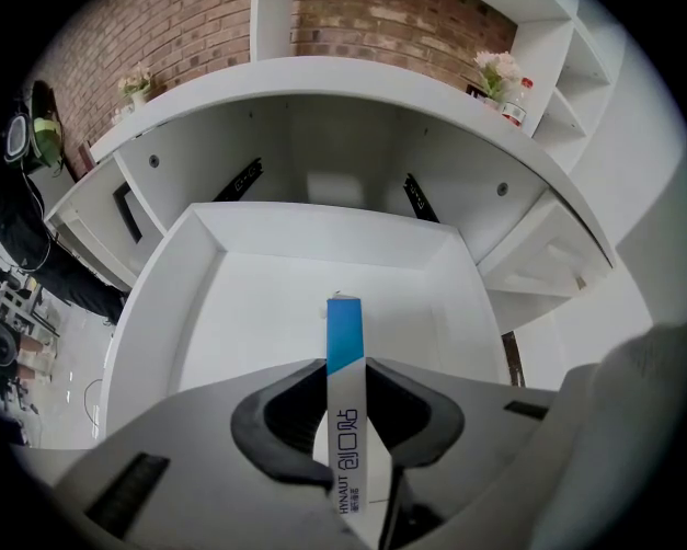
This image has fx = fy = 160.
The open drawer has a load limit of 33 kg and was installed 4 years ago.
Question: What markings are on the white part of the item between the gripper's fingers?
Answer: It has dark blue Chinese characters and the word "HYNAUT" printed on it.

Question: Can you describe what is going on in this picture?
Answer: A gripper with dark fingers holds a slim box above an open, mostly empty white drawer. The drawer is part of a white piece of furniture with flowers and a bottle on top. Brickwork is visible behind it, and a shiny floor with some clutter shows at the left.

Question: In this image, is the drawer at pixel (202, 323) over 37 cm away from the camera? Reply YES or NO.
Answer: NO

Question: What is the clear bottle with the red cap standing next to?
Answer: It is standing next to the pale flowers on the right side of the white surface.

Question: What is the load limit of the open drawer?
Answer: 33 kg

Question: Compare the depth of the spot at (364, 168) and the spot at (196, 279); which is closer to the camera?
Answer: The spot at (196, 279)

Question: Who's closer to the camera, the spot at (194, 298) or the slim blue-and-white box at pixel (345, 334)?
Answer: The slim blue-and-white box at pixel (345, 334)

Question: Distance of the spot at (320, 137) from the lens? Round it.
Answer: 39 cm

